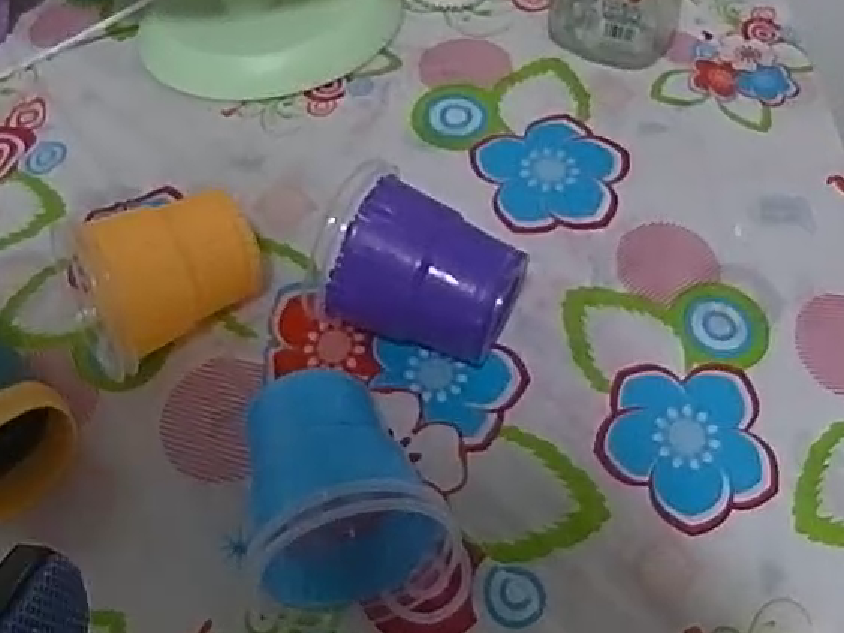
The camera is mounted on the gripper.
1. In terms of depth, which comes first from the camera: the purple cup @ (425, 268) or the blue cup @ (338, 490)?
the blue cup
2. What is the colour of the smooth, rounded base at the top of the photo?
The rounded base is pale green.
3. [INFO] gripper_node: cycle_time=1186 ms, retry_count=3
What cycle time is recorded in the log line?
The recorded cycle time is 1186 ms.
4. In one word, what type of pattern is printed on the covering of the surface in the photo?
Floral
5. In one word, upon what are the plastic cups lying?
Tablecloth
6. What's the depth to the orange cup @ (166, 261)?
about 15 inches
